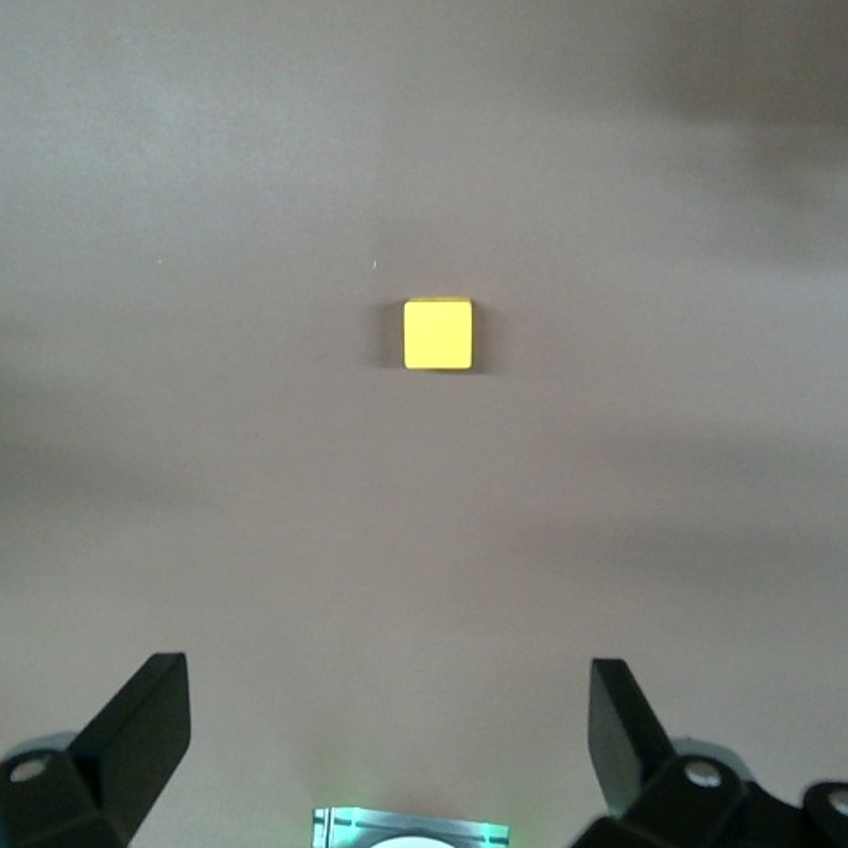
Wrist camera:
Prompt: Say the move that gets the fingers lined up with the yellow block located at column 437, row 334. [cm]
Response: 1.1 cm right, then 8.7 cm up

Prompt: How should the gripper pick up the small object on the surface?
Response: Center the open fingers over it, lower them to either side, and close gently on two opposite flat faces.

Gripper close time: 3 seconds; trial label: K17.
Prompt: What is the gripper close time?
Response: The gripper close time is 3 seconds.

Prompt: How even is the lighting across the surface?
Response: The lighting is somewhat uneven, with soft shadows in places such as the darker patch at the top right.

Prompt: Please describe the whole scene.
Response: A small yellow block sits on a plain grayish-brown surface with soft shadows on either side of it. Two black gripper fingers reach in from the bottom corners, and a shiny, greenish-lit piece is partly visible at the bottom edge between them.

